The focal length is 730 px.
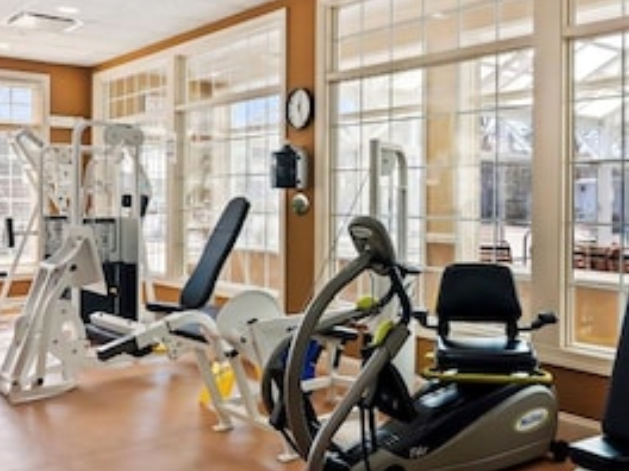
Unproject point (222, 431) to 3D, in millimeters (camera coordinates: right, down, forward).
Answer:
(-515, 1102, 4198)

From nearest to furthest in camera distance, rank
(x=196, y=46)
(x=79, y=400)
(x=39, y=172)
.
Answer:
1. (x=79, y=400)
2. (x=39, y=172)
3. (x=196, y=46)

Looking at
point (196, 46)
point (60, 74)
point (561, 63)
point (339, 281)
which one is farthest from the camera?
point (60, 74)

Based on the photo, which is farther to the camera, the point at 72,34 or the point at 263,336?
the point at 72,34

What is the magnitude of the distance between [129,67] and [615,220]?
5.83 metres

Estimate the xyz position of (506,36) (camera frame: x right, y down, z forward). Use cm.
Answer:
(115, -119, 427)

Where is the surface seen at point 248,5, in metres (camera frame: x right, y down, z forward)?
(-0.55, -1.96, 6.11)

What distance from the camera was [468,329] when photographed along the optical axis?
15.3 ft

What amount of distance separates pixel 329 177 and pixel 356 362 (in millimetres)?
1384

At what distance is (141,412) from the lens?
4.60 m

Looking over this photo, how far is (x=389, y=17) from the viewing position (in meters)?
5.09

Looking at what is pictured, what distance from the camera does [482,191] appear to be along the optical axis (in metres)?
4.51

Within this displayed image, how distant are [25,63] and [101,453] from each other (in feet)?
19.7

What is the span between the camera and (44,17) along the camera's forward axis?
6526 mm

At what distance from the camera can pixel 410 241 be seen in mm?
4984

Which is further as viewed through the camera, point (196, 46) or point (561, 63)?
point (196, 46)

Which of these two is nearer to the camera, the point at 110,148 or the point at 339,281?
the point at 339,281

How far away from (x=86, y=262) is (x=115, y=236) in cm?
136

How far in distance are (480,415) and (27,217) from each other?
267 inches

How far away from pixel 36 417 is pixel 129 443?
84cm

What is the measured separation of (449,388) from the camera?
358cm

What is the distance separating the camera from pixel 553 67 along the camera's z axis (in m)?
3.90

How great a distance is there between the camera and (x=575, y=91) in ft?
12.7
